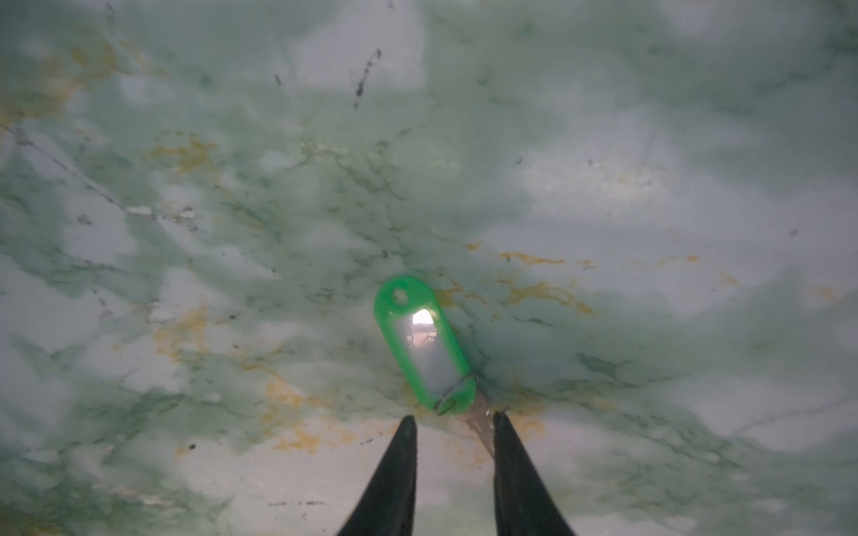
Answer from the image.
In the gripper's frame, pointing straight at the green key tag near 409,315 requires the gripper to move up.
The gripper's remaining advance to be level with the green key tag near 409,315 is 0.7 inches.
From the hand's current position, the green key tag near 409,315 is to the left.
